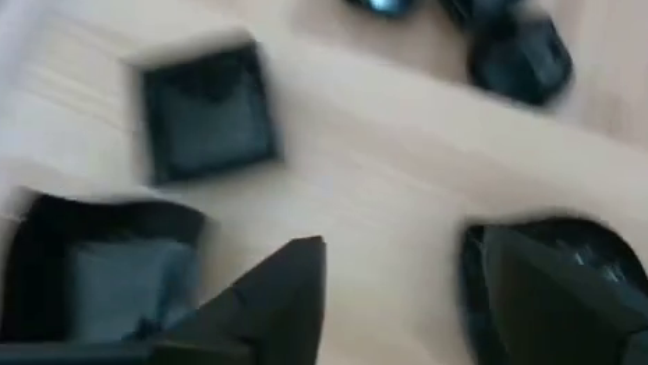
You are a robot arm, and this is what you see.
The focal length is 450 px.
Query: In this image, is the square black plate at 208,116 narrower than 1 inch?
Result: No.
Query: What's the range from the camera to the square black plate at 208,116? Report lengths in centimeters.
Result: About 21.9 centimeters.
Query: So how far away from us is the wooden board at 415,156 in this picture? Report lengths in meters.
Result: About 0.239 meters.
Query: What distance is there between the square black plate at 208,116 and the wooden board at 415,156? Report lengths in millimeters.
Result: About 107 millimeters.
